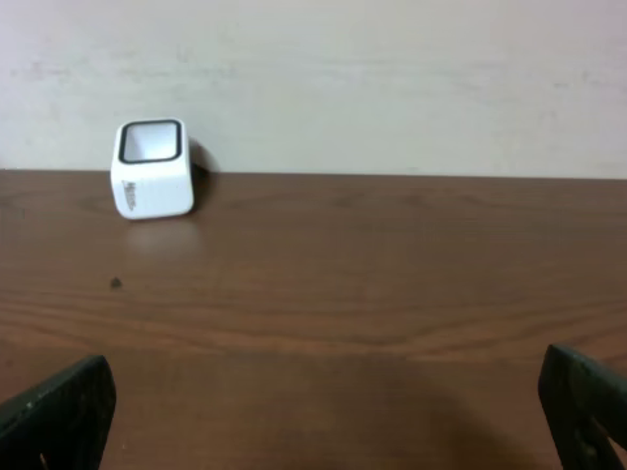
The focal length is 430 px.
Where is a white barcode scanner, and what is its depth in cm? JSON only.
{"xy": [149, 167], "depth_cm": 46.9}
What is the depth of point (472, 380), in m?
0.296
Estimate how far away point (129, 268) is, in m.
0.413
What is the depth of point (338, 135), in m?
0.568
